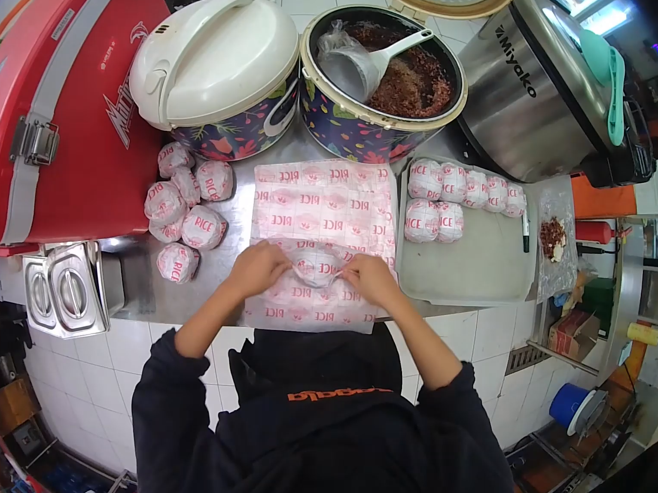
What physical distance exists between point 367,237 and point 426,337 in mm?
212

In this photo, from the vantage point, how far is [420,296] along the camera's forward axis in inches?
19.97

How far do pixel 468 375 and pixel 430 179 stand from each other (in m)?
0.350

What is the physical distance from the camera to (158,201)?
0.376 meters

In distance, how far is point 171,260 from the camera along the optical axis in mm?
412

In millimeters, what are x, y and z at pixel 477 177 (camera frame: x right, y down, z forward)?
(311, -146, 477)

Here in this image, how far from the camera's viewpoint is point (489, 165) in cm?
50.8

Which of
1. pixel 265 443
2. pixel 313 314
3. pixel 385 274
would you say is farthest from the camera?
pixel 313 314

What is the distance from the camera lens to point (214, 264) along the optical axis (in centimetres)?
46.7

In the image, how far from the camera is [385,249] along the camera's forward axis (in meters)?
0.491

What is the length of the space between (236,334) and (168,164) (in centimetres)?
41.9

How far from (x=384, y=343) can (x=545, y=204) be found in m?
0.579

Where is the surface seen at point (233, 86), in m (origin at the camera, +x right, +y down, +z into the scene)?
(-0.107, -0.188, 0.252)

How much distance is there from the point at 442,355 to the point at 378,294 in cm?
14.3

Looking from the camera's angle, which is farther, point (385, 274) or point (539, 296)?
point (539, 296)

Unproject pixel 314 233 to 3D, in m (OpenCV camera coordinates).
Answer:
(-0.026, -0.023, 0.477)

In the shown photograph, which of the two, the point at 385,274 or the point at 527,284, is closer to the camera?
the point at 385,274

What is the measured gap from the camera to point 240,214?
475 mm

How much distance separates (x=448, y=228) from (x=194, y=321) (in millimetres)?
463

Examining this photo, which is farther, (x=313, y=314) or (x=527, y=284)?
(x=527, y=284)

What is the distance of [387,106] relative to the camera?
0.411 metres

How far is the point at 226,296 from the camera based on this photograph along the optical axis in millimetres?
358

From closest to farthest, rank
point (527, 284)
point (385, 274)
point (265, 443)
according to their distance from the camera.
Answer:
point (265, 443) < point (385, 274) < point (527, 284)
